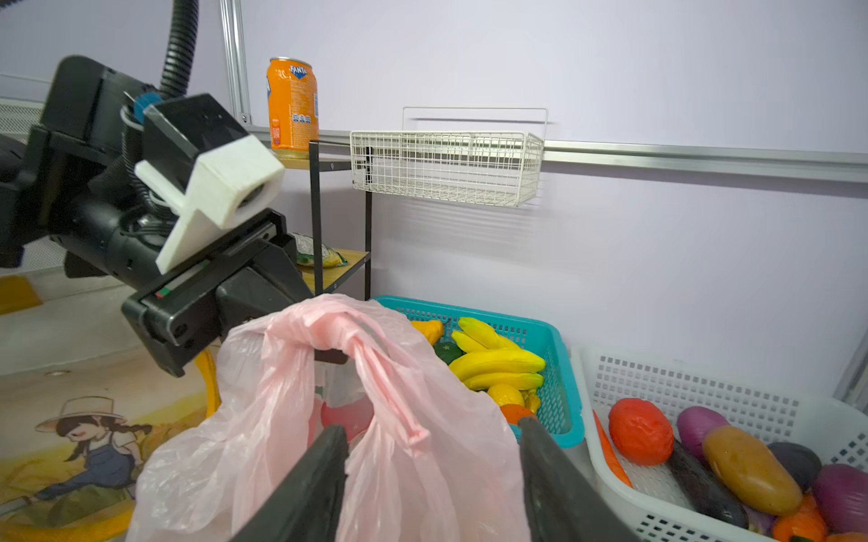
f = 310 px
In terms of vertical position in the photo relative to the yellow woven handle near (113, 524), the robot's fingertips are further up.
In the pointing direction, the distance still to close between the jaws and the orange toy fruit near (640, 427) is 8 inches.
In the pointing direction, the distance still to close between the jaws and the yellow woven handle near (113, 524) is 3 inches.
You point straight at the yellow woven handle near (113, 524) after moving 11 inches to the left and 9 inches down.
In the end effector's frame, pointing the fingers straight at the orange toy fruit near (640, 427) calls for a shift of 11 inches to the right and 11 inches down.
